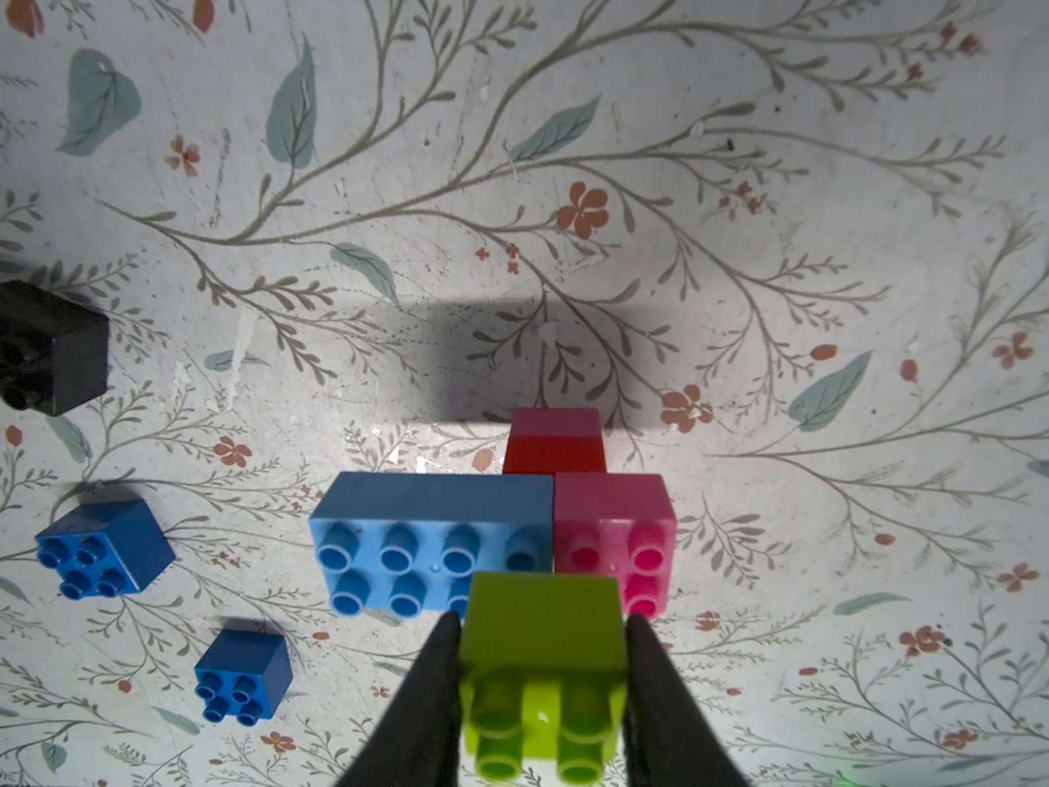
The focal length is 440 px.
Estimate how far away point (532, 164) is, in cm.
13.4
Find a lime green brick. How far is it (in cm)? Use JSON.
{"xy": [545, 654], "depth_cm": 8.1}
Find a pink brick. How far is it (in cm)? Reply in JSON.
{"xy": [615, 538], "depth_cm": 11.3}
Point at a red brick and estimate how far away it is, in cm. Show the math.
Location: (554, 443)
Opposite edges: (507, 441), (602, 441)
Span in the image = 602 - 507 = 95 px
Physical span ≈ 3.1 cm
Depth = focal length * physical span / span in the image = 440 * 3.1 / 95 = 14.4 cm
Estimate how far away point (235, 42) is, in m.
0.125
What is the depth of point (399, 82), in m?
0.127
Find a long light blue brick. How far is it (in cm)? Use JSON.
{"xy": [435, 538], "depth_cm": 11.5}
